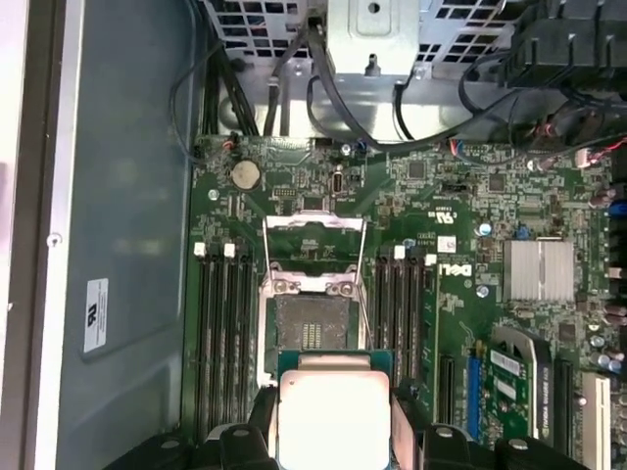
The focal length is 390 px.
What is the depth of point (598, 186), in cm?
27.9
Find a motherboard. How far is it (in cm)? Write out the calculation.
Location: (427, 257)
Edges: (186, 283), (606, 314)
Apparent size = √((606 - 186)² + (314 - 283)²) = 421 px
True size ≈ 30.0 cm
Distance from the camera = focal length · true size / apparent size = 390 · 30.0 / 421 = 27.8 cm
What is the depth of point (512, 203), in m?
0.279
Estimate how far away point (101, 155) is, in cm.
16.3
